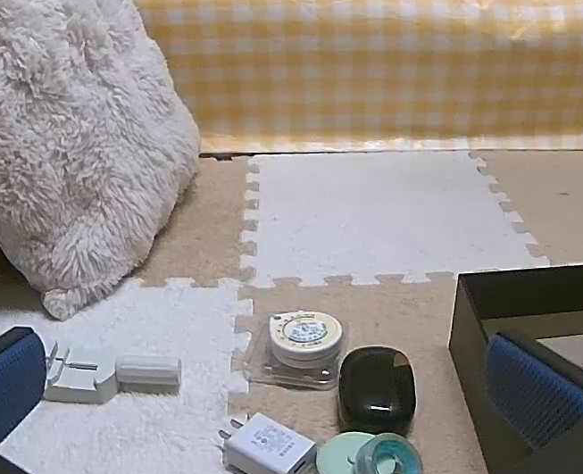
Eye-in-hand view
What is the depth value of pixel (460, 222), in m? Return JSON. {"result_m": 0.692}
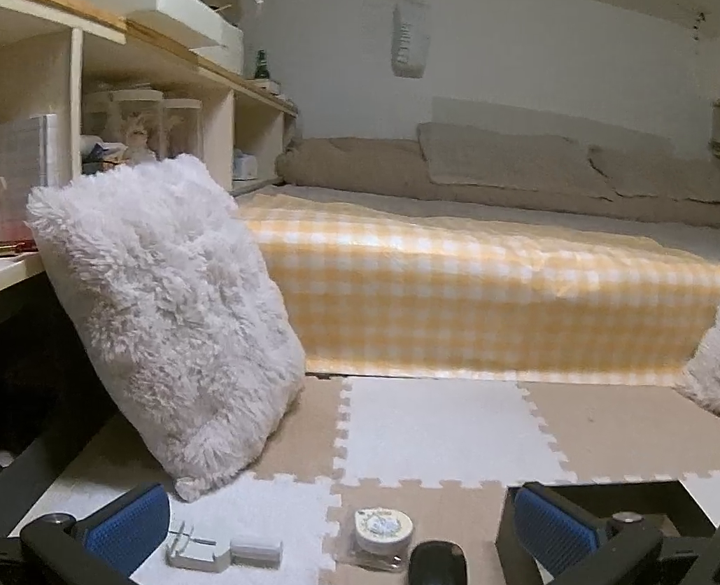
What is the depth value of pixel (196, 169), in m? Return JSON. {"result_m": 0.701}
